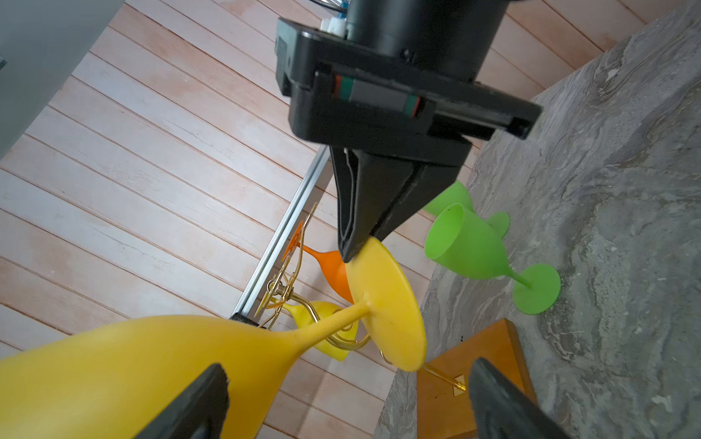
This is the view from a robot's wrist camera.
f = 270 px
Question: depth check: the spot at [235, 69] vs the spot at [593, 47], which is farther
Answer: The spot at [235, 69].

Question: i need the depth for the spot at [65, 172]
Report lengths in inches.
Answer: About 22.1 inches.

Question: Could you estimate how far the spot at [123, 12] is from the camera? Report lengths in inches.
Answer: About 24.2 inches.

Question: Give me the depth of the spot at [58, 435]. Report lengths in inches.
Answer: About 2.9 inches.

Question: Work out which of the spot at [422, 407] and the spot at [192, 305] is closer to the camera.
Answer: The spot at [422, 407].

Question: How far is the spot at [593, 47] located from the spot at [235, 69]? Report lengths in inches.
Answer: About 30.2 inches.

